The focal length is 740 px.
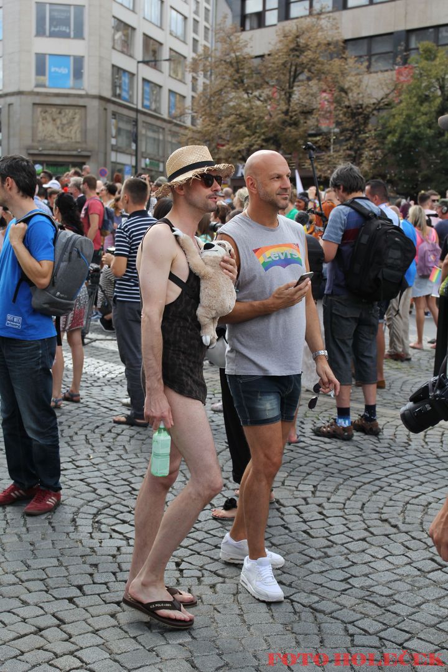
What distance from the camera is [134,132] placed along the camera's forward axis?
4925 centimetres

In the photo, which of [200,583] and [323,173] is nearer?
[200,583]

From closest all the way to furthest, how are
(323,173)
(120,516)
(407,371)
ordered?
(120,516)
(407,371)
(323,173)

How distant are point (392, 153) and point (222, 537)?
28744 millimetres

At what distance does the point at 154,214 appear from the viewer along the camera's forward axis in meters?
6.01

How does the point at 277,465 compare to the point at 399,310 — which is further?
the point at 399,310

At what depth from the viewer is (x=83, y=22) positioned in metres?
49.7

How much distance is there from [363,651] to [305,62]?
3032cm

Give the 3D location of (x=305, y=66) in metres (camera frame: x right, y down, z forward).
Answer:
(3.40, -11.22, 30.59)

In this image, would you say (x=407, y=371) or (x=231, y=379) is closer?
(x=231, y=379)

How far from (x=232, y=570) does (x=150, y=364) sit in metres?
1.39

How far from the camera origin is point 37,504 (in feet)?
14.5

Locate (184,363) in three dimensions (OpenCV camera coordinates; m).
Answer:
(-0.17, 0.12, 3.11)

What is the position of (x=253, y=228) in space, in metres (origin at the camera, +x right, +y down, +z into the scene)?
(0.14, -0.53, 3.60)

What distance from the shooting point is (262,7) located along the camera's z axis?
42781 mm

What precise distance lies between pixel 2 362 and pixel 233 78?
29.5m

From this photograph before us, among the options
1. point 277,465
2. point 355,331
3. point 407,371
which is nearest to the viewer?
point 277,465

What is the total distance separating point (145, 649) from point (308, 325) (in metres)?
1.77

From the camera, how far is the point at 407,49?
38375mm

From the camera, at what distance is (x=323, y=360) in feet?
12.4

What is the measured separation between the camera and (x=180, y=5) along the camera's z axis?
62.0 metres

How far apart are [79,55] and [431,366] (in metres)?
46.2

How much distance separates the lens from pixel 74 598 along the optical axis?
3391 mm
